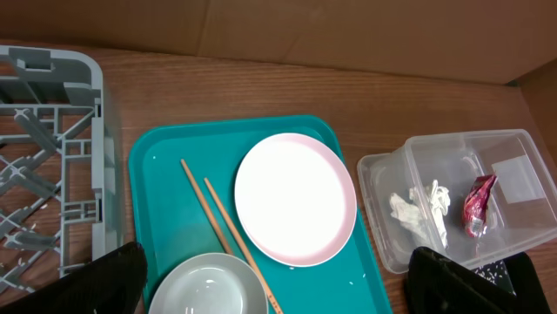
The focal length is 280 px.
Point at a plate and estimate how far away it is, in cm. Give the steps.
Location: (294, 193)
Edge pixels: (248, 153), (342, 246)
Apparent span = √((342 − 248)² + (246 − 153)²) = 132 px
True span ≈ 18.4 cm
Distance from the camera = focal length × true span / apparent span = 280 × 18.4 / 132 = 39.0 cm
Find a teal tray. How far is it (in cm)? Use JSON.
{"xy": [337, 287], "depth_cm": 39.1}
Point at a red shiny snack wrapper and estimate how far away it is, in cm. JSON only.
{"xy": [480, 191], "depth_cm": 52.2}
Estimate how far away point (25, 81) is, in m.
0.275
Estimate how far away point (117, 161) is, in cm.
30.8
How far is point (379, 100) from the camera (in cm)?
55.0
